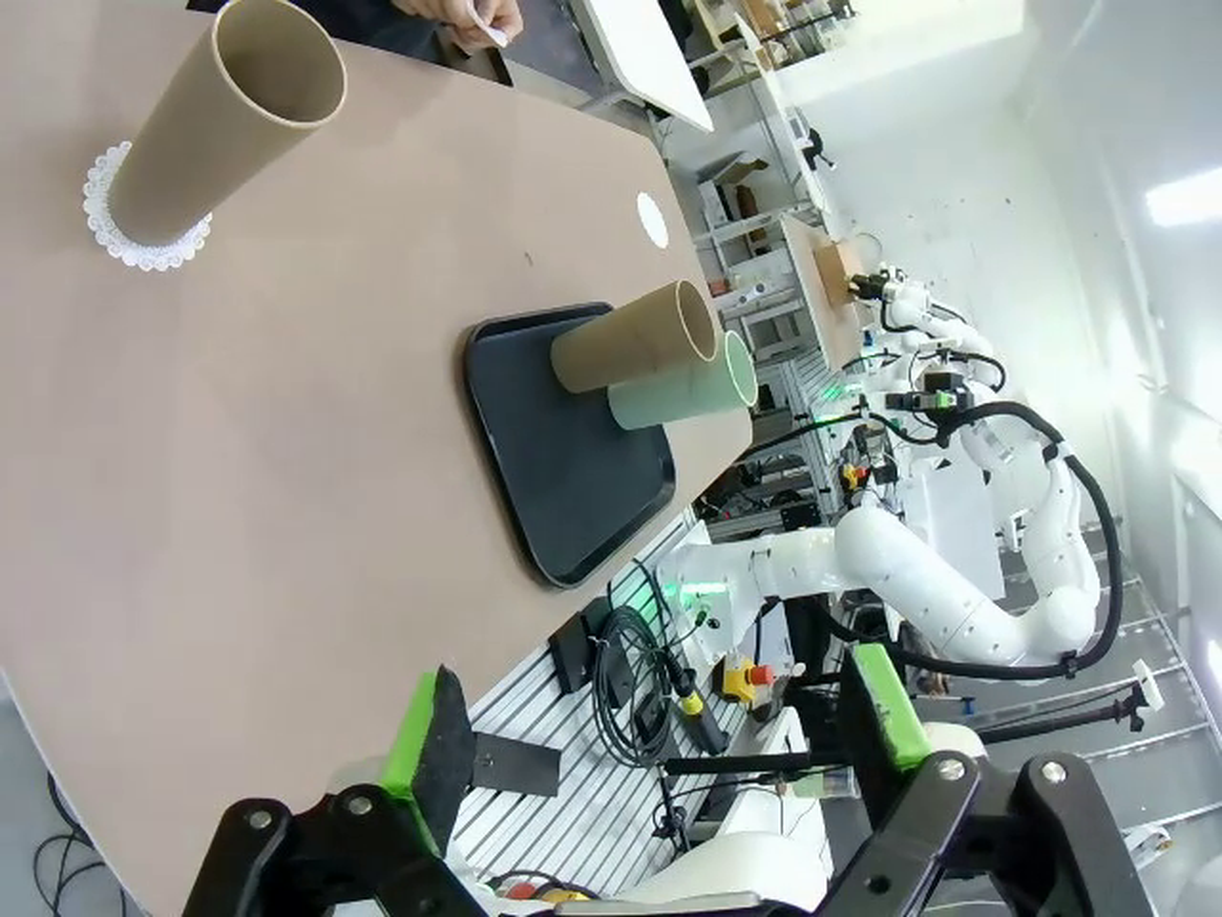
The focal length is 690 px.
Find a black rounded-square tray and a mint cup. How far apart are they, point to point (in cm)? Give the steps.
Black rounded-square tray: pixel (583, 478), depth: about 72.4 cm
Mint cup: pixel (715, 386), depth: about 72.8 cm
Difference across the image: about 17.1 cm
Depth difference = 72.8 - 72.4 = 0.4 cm
Total distance = sqrt(difference across the image^2 + depth difference^2) = sqrt(17.1^2 + 0.4^2) = 17.1 cm
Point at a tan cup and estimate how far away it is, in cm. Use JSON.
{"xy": [260, 81], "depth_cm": 31.8}
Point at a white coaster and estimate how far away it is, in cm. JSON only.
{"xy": [138, 256], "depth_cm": 34.5}
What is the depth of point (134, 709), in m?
0.30
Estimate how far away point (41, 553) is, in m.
0.27
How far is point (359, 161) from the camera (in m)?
0.53
